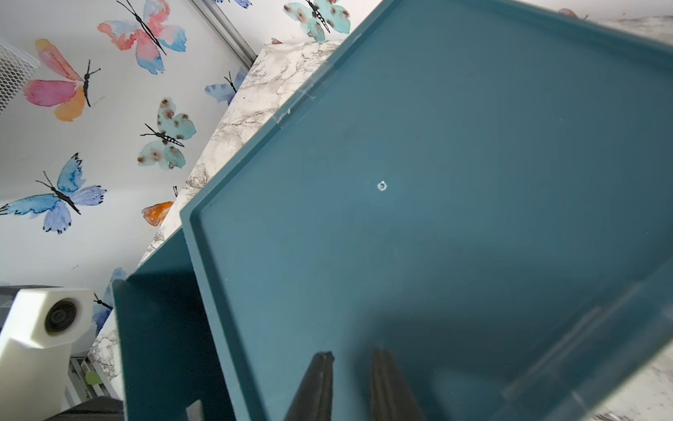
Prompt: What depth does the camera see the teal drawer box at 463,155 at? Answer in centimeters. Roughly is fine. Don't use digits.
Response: twelve centimetres

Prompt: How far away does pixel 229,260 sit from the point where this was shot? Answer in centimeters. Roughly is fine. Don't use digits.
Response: sixteen centimetres

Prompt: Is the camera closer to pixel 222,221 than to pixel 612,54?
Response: no

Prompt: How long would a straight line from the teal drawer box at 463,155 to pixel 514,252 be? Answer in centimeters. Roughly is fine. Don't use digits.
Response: four centimetres

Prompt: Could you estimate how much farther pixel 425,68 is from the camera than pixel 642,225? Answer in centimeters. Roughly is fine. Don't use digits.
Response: six centimetres

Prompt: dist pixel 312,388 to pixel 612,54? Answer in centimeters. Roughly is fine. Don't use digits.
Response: fifteen centimetres

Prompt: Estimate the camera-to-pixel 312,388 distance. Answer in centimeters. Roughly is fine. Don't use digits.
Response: seven centimetres

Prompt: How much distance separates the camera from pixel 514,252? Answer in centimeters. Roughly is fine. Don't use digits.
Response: nine centimetres

